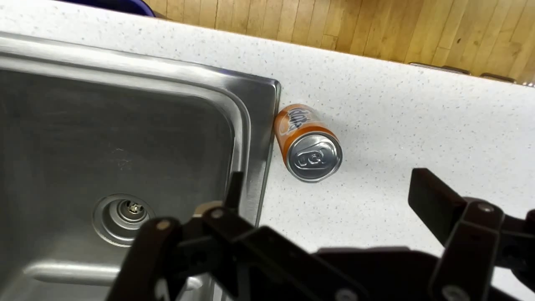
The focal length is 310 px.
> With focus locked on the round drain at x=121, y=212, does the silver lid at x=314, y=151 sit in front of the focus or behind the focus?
in front of the focus
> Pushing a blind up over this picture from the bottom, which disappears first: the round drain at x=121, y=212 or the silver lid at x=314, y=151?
the round drain
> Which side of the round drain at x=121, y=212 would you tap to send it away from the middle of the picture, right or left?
right
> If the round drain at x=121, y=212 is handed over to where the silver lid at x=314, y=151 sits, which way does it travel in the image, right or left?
right
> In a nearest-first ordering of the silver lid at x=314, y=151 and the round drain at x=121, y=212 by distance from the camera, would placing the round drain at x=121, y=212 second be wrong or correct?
correct
